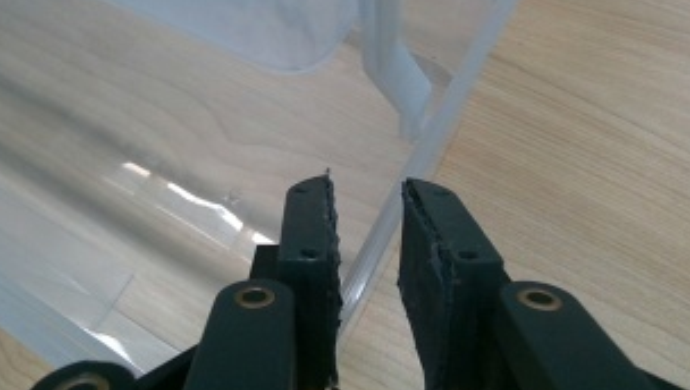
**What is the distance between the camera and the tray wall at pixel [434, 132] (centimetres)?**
22.9 centimeters

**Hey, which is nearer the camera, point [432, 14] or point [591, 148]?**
Point [591, 148]

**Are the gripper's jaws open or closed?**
Open

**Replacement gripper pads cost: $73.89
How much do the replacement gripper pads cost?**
$73.89

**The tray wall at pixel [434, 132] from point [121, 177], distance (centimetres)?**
14.7 centimeters

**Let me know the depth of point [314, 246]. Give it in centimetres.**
8.2 centimeters

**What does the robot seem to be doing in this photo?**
Gripping a clear plastic container's edge

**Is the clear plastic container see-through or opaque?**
See-through

